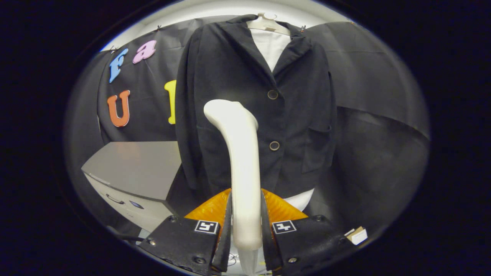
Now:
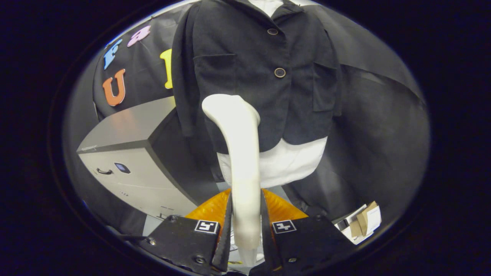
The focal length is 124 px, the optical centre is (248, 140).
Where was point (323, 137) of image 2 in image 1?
[310, 189]
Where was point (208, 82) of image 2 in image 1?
[211, 156]
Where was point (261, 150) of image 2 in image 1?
hidden
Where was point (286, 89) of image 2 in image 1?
[278, 160]
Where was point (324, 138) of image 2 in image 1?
[311, 190]
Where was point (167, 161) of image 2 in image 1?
[179, 210]
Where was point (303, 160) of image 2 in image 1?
hidden
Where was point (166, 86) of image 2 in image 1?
[170, 120]
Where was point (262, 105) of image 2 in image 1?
hidden
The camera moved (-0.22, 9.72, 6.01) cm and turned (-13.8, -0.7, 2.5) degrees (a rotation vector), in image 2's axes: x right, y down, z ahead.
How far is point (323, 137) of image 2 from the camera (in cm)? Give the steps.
In image 1: (310, 189)
Lens distortion: too large to triangulate
Estimated depth ≈ 29.5 cm
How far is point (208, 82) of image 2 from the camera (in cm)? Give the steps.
In image 1: (211, 156)
Lens distortion: too large to triangulate
Estimated depth ≈ 18.5 cm
